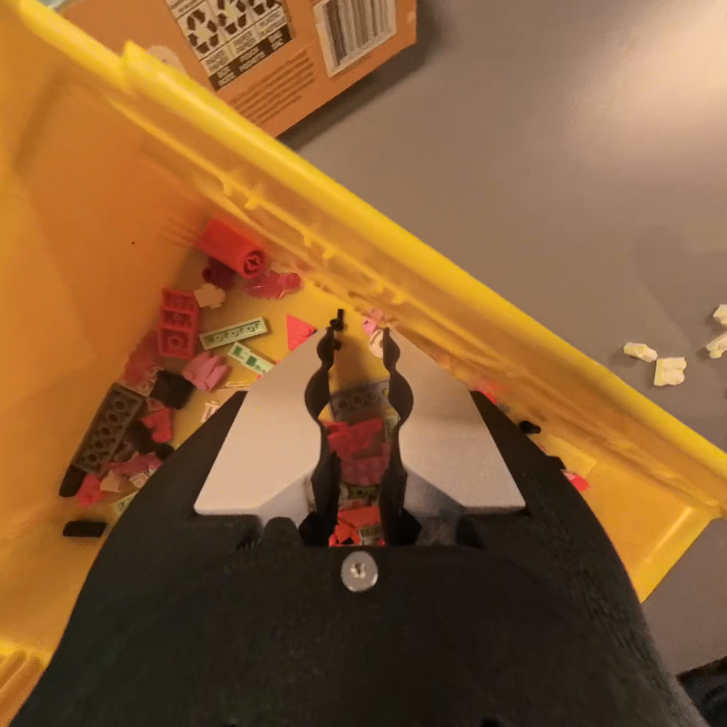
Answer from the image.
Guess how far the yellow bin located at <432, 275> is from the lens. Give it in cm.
7 centimeters

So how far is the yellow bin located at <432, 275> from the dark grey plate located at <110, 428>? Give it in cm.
17 centimeters

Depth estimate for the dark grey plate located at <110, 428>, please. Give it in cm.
15 centimeters

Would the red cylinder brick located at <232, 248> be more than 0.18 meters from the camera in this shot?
no

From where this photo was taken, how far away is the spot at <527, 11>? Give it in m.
0.14 meters

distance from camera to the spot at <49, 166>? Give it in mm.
76 millimeters

